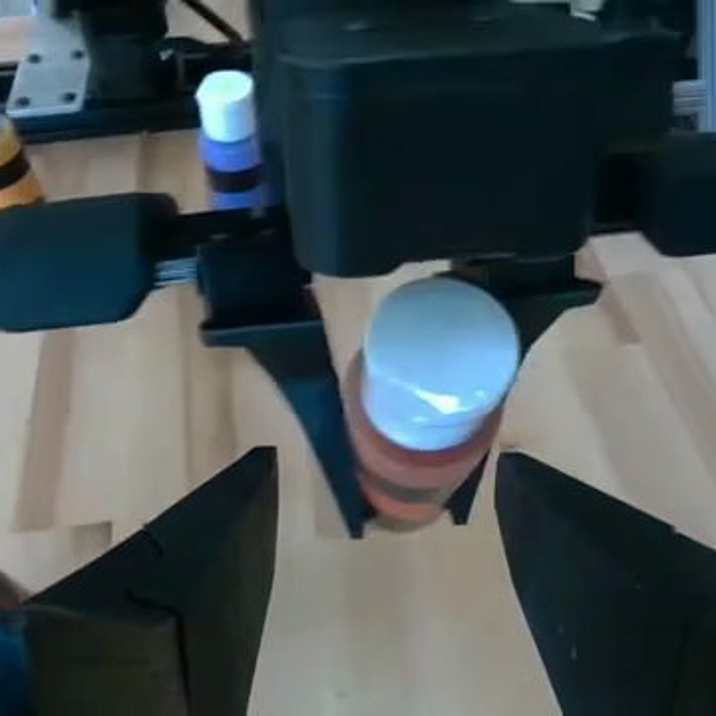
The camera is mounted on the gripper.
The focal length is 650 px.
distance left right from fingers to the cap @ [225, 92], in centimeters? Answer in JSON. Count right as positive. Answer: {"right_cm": -5.9}
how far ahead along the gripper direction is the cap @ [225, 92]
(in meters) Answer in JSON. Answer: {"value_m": 0.223}
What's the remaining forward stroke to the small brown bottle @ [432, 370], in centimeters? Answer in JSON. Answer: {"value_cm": 0.5}
